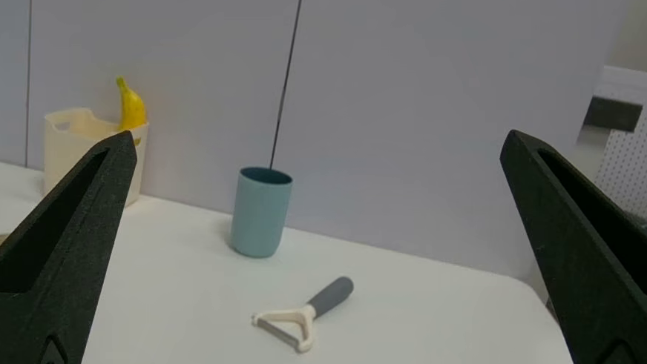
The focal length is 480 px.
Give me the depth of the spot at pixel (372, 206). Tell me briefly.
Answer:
Depth: 71.9 centimetres.
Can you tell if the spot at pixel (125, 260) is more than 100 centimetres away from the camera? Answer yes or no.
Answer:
No.
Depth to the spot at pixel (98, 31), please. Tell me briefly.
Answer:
67.1 centimetres.
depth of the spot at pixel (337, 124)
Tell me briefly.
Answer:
68.3 centimetres or so.
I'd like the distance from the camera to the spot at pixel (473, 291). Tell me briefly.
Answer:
67.0 centimetres.
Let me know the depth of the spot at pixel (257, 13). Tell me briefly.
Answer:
Roughly 64.3 centimetres.
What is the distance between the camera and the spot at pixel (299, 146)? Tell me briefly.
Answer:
Maybe 69.8 centimetres.
